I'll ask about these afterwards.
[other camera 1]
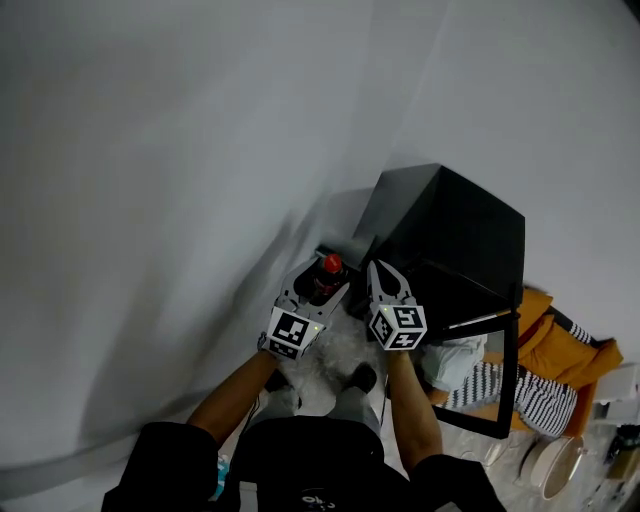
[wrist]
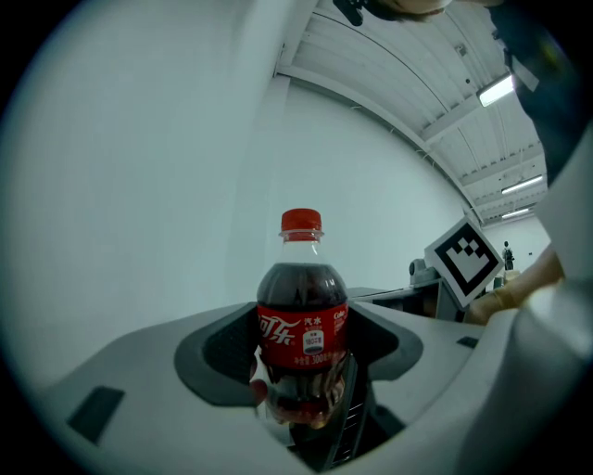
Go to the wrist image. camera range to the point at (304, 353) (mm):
73
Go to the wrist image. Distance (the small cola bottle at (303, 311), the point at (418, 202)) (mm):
1627
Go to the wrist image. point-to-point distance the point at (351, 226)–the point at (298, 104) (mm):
1056
